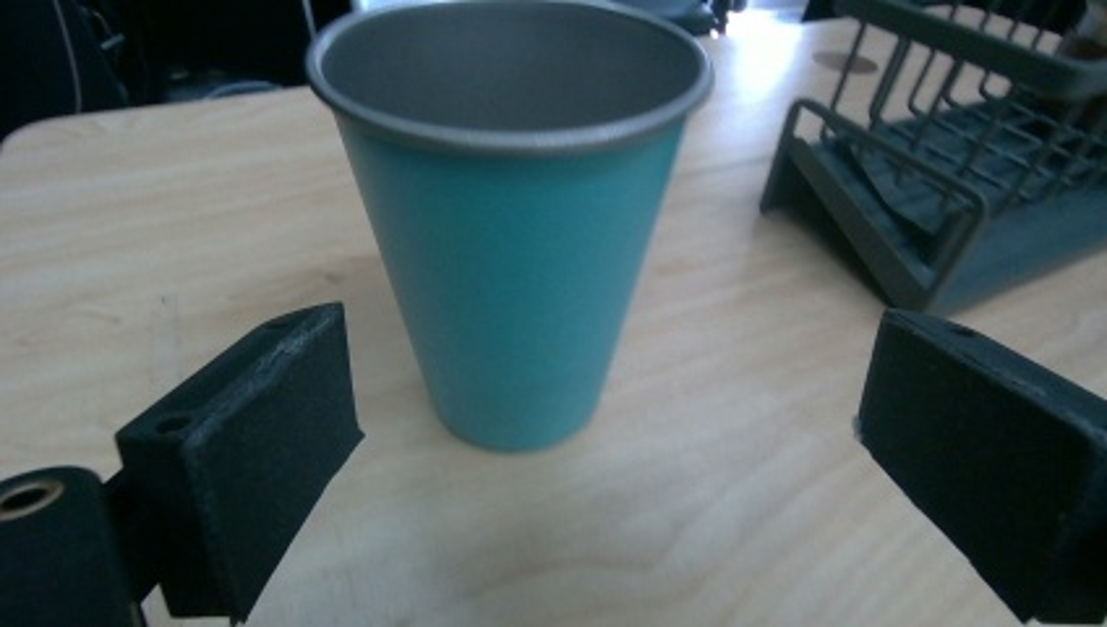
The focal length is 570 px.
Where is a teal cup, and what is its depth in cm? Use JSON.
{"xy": [513, 207], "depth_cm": 10.5}
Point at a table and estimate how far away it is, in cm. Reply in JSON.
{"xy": [168, 223], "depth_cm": 25.9}
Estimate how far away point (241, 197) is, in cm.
27.6
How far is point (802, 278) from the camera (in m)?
0.247
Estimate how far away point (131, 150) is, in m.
0.304
